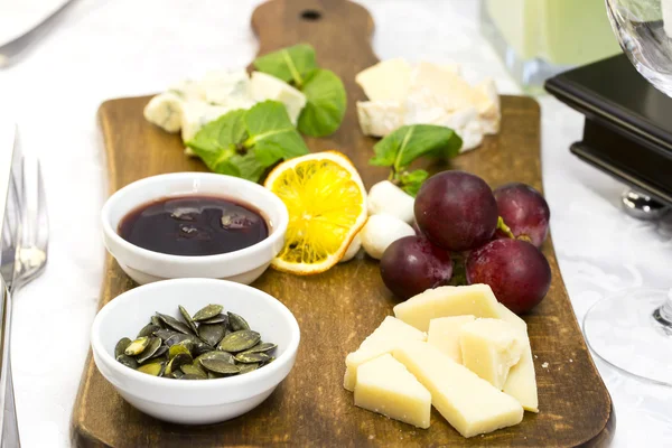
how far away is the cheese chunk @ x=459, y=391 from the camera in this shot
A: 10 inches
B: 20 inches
B

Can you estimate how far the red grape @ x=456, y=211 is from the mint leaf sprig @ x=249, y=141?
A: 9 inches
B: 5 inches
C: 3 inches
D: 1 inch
B

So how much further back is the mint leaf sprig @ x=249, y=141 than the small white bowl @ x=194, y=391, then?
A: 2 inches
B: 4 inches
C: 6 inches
C

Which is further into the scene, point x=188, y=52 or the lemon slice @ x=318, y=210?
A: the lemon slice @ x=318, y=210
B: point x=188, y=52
B

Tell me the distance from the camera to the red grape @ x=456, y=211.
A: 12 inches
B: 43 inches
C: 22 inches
C

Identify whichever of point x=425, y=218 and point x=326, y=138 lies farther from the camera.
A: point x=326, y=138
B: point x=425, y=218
A

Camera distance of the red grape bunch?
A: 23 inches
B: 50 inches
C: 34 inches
A

